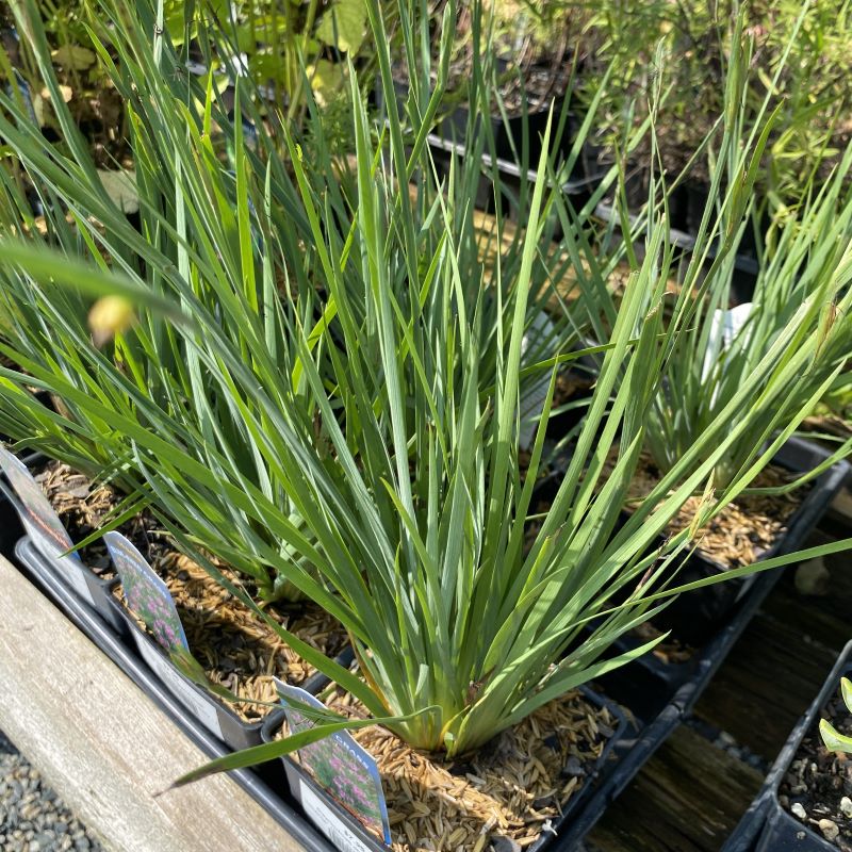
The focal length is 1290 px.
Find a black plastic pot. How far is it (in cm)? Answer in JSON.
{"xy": [193, 691], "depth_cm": 66.6}
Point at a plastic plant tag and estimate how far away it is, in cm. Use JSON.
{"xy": [339, 771], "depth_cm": 59.7}
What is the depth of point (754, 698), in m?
0.818
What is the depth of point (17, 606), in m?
0.753
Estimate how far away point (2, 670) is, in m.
0.728
